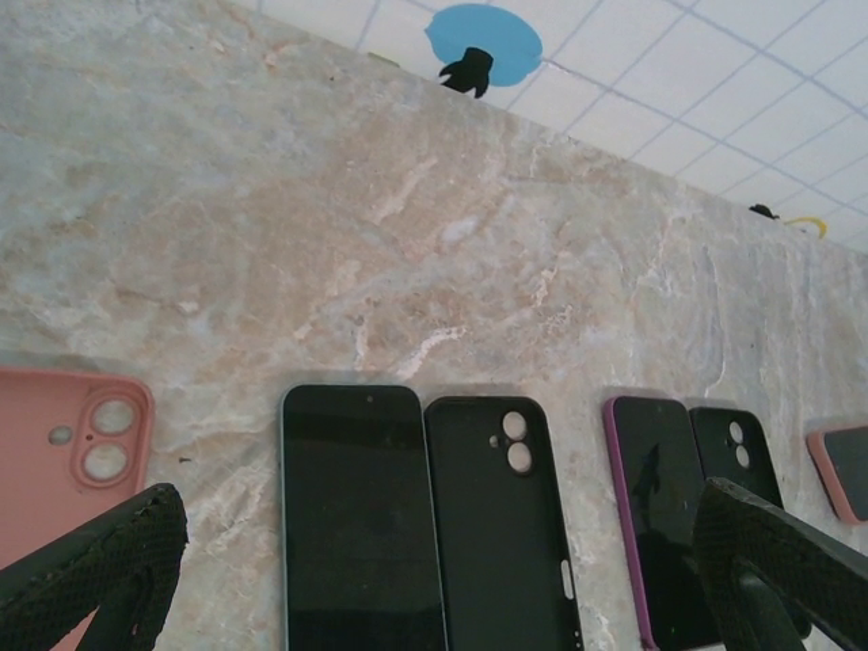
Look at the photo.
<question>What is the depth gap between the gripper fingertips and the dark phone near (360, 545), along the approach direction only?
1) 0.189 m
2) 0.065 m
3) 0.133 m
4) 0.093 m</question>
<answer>4) 0.093 m</answer>
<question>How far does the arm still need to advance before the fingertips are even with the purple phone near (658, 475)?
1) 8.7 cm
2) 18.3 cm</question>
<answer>2) 18.3 cm</answer>
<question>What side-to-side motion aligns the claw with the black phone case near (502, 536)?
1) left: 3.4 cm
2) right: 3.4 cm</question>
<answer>2) right: 3.4 cm</answer>
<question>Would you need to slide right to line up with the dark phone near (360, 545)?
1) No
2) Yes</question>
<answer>1) No</answer>
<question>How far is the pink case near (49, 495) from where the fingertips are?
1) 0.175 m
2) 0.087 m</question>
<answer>1) 0.175 m</answer>
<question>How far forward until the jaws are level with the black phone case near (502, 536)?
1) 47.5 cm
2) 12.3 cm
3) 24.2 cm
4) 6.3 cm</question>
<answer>2) 12.3 cm</answer>
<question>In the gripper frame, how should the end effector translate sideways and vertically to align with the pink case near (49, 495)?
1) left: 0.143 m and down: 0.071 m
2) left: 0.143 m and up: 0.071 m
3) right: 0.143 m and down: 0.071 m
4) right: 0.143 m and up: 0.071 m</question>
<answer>1) left: 0.143 m and down: 0.071 m</answer>
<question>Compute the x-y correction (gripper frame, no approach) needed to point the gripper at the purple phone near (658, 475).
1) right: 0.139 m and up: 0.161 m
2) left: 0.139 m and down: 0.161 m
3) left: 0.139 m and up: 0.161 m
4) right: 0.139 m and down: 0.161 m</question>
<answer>4) right: 0.139 m and down: 0.161 m</answer>
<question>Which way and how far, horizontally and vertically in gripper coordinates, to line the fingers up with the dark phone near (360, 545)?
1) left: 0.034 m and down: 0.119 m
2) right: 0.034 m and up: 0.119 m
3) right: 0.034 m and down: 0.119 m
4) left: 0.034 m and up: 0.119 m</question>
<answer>1) left: 0.034 m and down: 0.119 m</answer>
